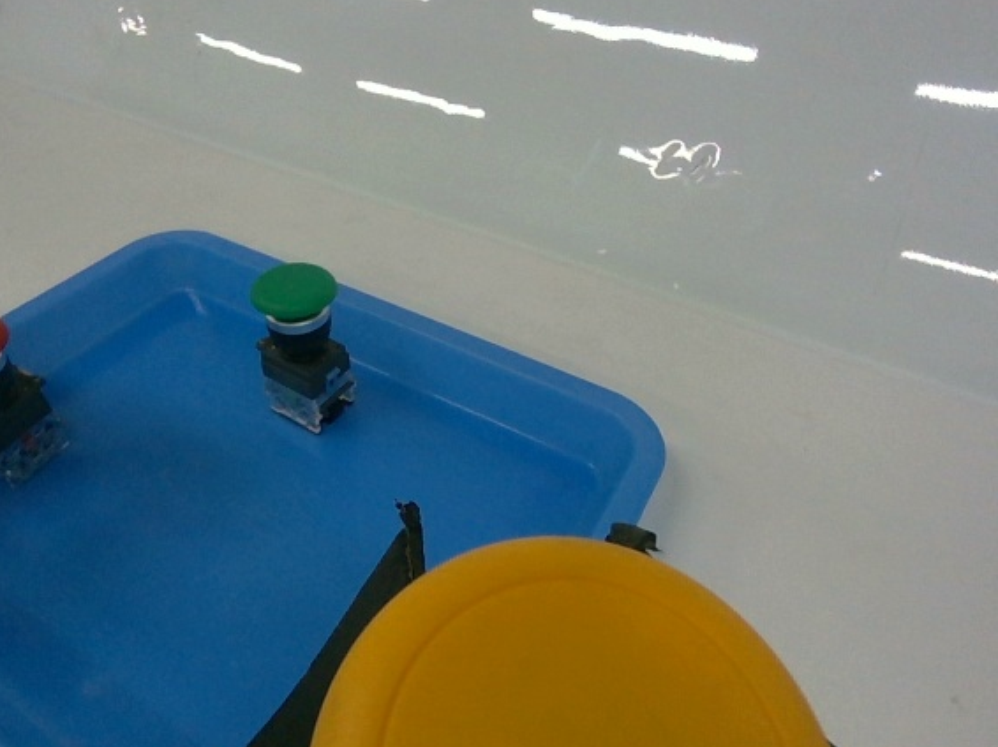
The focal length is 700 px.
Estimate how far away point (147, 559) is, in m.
0.295
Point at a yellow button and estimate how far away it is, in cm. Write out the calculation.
Position in the image: (575, 687)
Endpoints: (339, 669), (785, 669)
Size in the image = 785 - 339 = 446 px
True size ≈ 4.4 cm
Distance = focal length * true size / size in the image = 700 * 4.4 / 446 = 6.9 cm
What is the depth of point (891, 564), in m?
0.304
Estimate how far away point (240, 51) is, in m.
0.573
